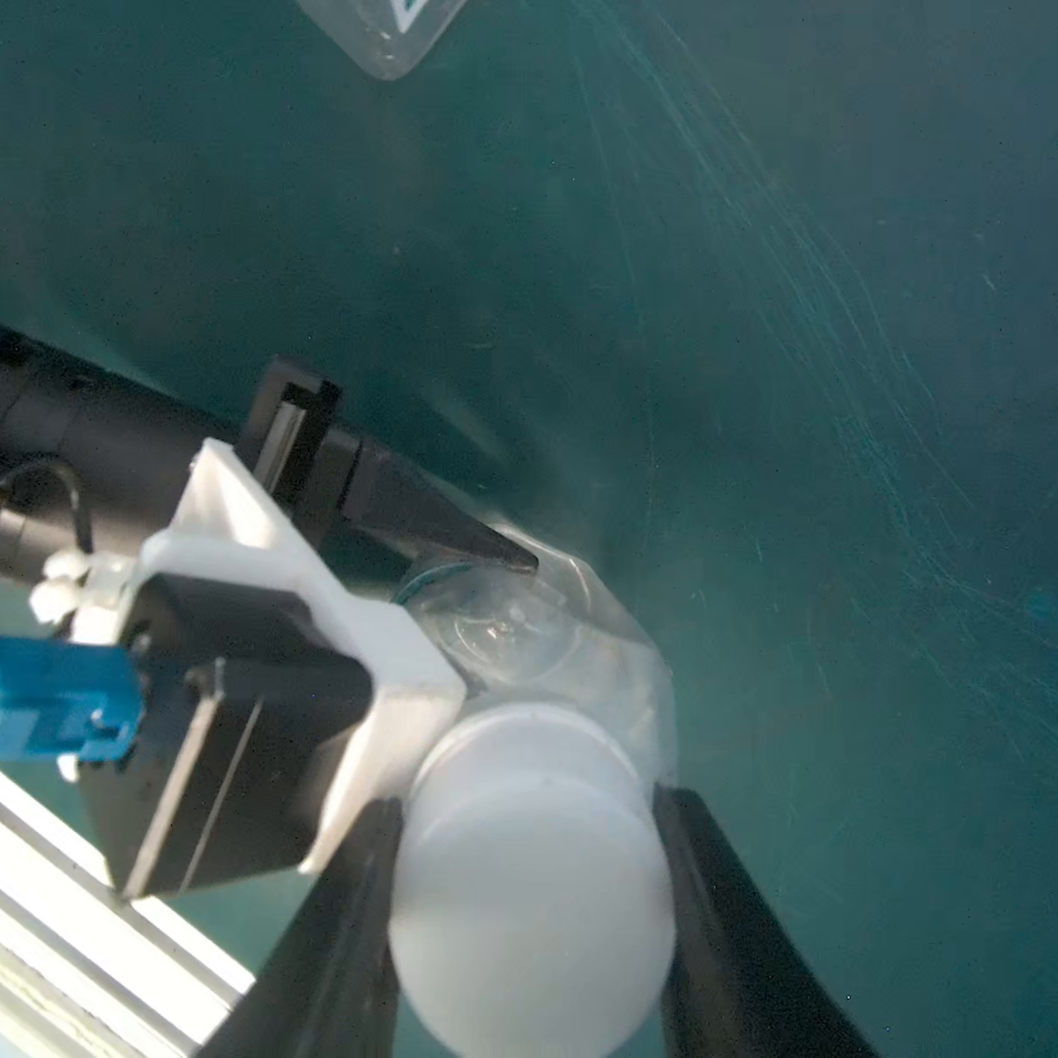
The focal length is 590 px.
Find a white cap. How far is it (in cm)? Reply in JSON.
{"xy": [532, 931], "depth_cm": 8.1}
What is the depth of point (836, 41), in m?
0.23
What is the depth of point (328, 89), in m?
0.23
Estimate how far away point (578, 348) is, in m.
0.24
